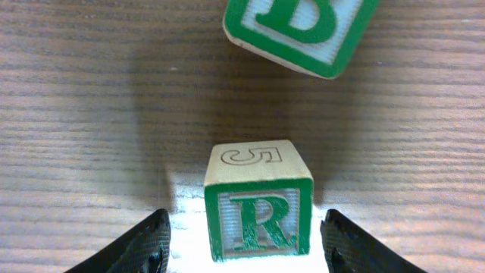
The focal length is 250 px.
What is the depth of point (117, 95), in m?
0.09
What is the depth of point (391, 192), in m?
0.10
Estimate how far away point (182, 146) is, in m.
0.09
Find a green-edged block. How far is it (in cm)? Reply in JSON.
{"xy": [258, 183], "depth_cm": 6.6}
